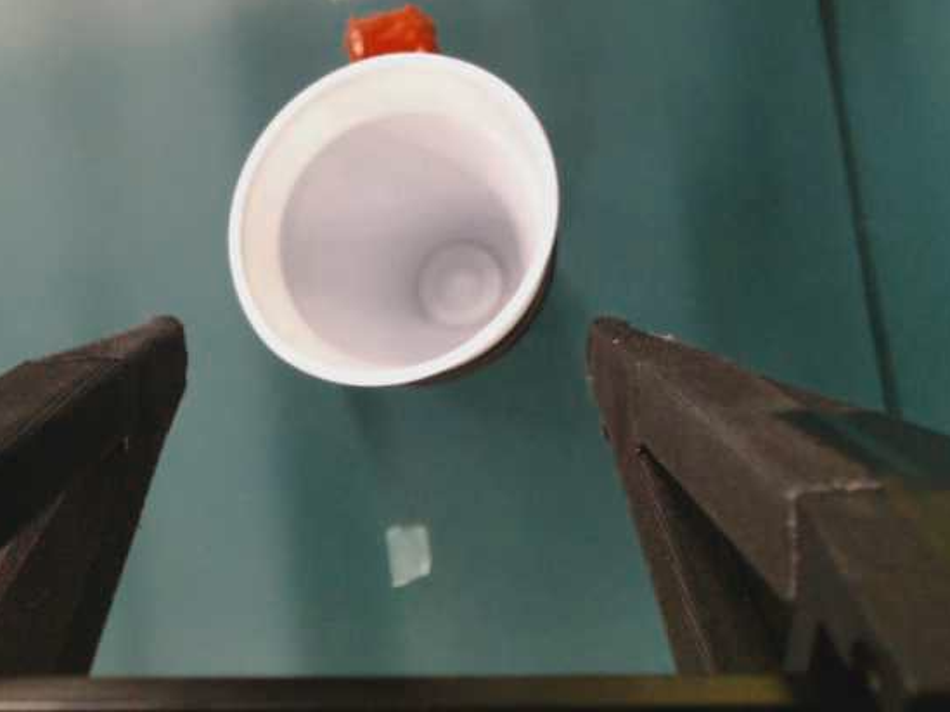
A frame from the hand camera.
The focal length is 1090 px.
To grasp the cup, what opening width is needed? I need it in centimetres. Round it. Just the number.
7
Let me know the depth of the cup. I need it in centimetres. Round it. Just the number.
30
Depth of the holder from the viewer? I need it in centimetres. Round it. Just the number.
27
